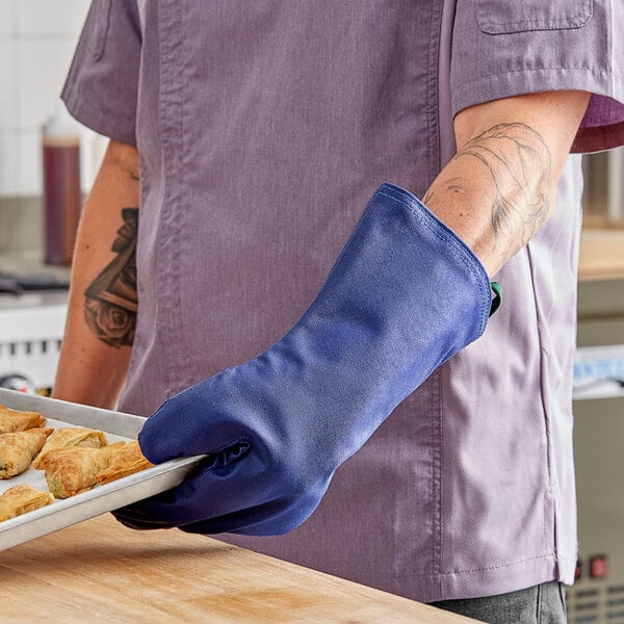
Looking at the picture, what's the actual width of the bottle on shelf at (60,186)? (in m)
About 0.056 m
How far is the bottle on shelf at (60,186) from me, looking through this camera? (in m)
About 3.184 m
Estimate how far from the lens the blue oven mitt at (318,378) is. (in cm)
About 146.9 cm
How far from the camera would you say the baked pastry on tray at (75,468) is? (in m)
About 1.537 m
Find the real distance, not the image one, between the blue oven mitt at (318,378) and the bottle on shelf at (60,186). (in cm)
About 177.9 cm
